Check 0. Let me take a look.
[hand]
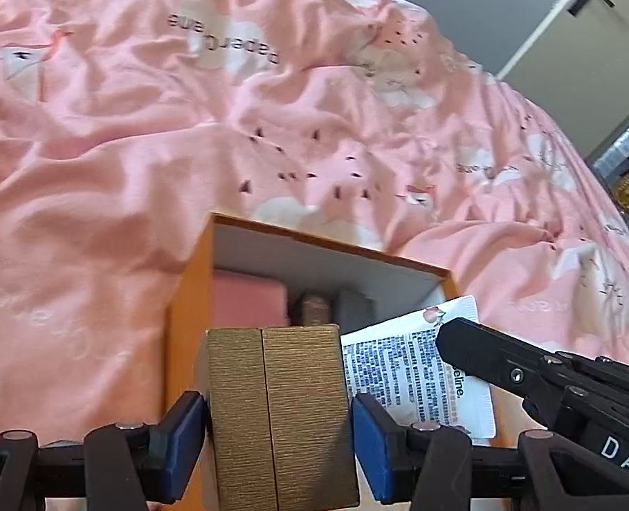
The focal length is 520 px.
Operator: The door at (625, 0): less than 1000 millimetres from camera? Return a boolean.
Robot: false
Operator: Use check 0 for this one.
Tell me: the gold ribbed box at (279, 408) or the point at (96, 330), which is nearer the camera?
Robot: the gold ribbed box at (279, 408)
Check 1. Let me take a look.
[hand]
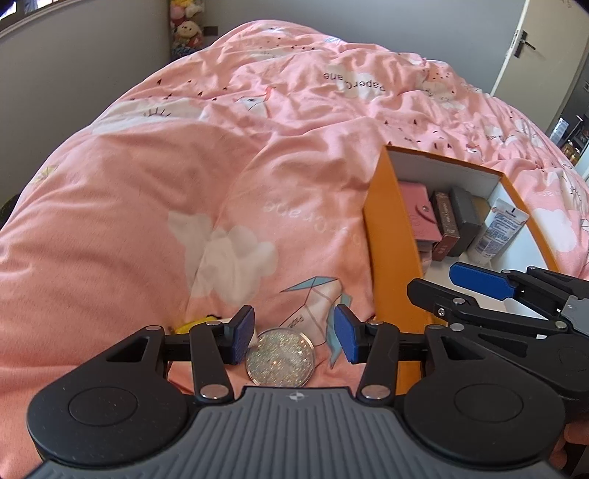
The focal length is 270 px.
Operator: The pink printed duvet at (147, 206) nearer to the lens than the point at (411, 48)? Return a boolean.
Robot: true
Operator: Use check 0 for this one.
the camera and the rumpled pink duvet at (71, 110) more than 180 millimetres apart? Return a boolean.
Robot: true
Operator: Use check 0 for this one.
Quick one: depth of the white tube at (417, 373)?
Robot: 191 millimetres
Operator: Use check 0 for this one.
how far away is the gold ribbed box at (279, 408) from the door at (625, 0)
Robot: 2403 millimetres
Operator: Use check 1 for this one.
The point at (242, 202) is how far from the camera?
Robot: 338 millimetres
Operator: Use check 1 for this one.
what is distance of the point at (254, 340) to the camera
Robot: 263 millimetres
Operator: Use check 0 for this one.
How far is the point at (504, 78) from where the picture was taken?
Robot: 2080 millimetres
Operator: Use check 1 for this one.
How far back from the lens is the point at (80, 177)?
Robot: 202 millimetres
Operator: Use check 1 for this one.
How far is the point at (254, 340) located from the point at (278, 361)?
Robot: 32 millimetres
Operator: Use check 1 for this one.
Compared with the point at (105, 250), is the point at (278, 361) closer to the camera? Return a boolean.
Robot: false
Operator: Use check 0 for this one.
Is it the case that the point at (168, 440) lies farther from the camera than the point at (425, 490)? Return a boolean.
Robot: true
